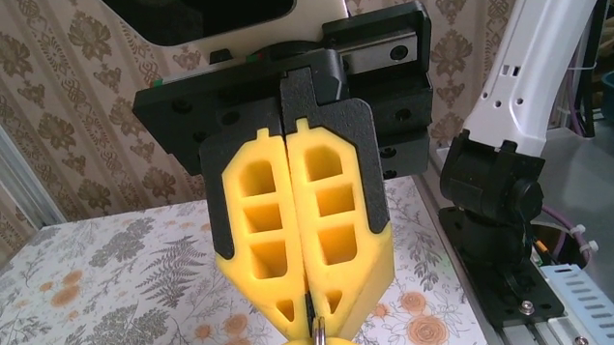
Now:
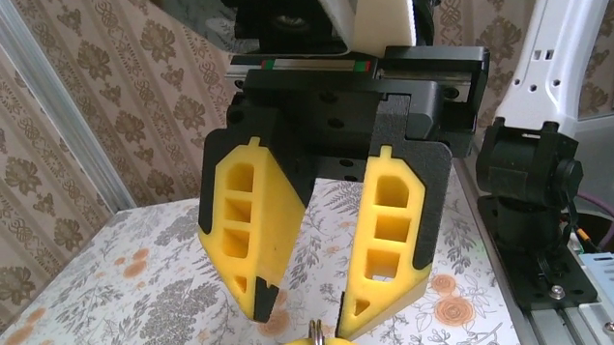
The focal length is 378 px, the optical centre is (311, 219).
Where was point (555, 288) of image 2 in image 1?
[525, 303]
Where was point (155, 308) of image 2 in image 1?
[92, 343]
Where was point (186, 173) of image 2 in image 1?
[124, 183]
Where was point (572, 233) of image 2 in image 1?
[532, 245]
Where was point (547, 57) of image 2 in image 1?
[514, 73]
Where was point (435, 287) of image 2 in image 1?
[405, 306]
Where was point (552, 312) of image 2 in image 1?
[523, 328]
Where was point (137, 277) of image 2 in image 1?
[69, 306]
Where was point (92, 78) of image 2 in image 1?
[7, 75]
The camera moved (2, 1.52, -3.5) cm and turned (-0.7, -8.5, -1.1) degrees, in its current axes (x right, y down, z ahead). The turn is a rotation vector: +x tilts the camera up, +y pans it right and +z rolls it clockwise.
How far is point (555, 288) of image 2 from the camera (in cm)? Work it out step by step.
Match in image 1: (525, 303)
Lens distortion: small
Without the rotation = (525, 303) rotated by (0.7, 8.5, 1.1) degrees = (604, 312)
Parallax in x = 604 - 555 = 49 px
Pixels from centre = 604 - 311 = 293 px
Depth = (focal length * move right - pixels from centre * move ahead) / parallax = (378 * 2 - 293 * (-3.5)) / 49 = (756 - (-1025.5)) / 49 = 1781.5 / 49 = 36.4 cm
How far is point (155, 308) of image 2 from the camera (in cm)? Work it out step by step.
Match in image 1: (92, 343)
Lens distortion: small
Without the rotation = (92, 343) rotated by (0.7, 8.5, 1.1) degrees = (160, 326)
Parallax in y = 326 - 308 = 18 px
Pixels from centre = 326 - 219 = 107 px
Depth = (focal length * move down - pixels from centre * move ahead) / parallax = (378 * 1.52 - 107 * (-3.5)) / 18 = (574.56 - (-374.5)) / 18 = 949.06 / 18 = 52.7 cm
